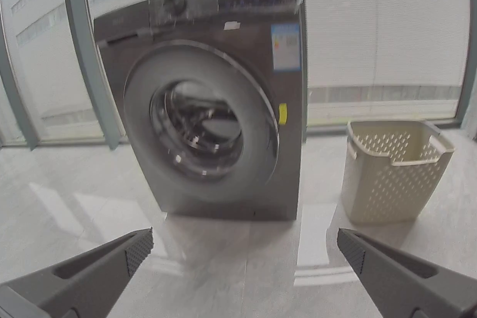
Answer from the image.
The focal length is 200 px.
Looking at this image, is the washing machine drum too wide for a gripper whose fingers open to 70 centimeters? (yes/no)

No.

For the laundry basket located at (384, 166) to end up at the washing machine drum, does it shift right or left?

left

